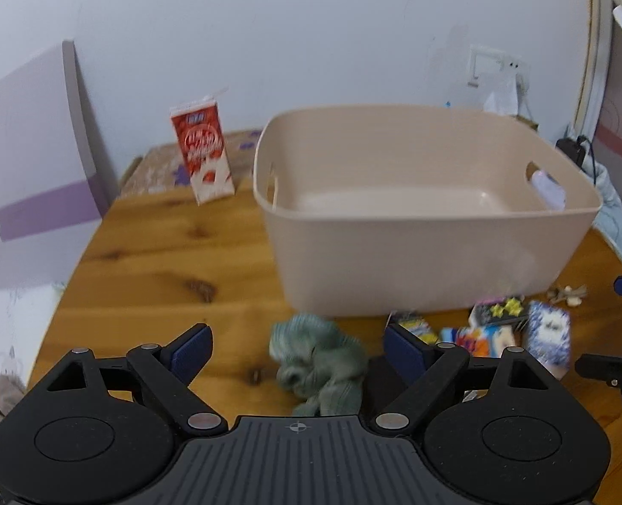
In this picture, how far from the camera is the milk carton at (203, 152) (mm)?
360 millimetres

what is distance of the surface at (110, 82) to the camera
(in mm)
464 millimetres

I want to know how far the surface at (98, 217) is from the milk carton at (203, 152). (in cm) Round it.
35 centimetres

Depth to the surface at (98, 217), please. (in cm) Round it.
54 centimetres

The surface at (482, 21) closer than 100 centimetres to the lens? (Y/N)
Y

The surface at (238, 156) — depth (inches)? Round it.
20 inches

